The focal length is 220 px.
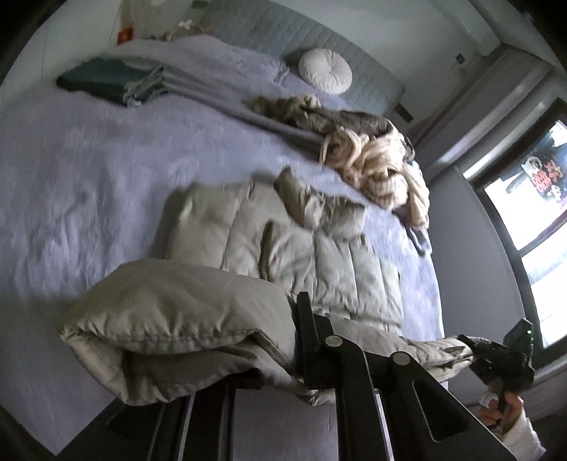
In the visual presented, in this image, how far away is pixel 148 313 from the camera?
0.062 metres

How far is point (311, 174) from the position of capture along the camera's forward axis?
647 mm

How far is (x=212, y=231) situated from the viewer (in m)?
0.336

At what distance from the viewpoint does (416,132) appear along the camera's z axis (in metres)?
1.528

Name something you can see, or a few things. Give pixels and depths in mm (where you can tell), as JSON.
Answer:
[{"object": "beige quilted puffer jacket", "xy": [284, 241], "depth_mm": 399}, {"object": "round white cushion", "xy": [326, 71], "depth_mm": 1077}, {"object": "bright window", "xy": [532, 220]}, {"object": "folded dark green garment", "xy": [106, 82]}, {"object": "lavender bed cover", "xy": [89, 170]}]

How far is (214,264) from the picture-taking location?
313 millimetres

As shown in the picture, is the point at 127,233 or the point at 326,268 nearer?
the point at 127,233

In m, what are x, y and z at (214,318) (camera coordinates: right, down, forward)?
(-0.023, 0.025, 0.069)

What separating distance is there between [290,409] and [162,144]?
55.5 cm

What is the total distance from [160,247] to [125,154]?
21.9 cm

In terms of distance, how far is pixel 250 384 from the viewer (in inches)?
2.57

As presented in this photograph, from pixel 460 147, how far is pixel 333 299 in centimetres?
158.2

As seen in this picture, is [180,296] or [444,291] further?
[444,291]

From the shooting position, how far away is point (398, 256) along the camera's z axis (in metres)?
0.667

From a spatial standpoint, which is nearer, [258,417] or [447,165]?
[258,417]

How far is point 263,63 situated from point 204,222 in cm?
124.5

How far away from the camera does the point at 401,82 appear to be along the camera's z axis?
1.252 metres

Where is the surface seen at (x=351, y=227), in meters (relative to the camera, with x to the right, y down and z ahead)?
(0.157, -0.037, 0.504)
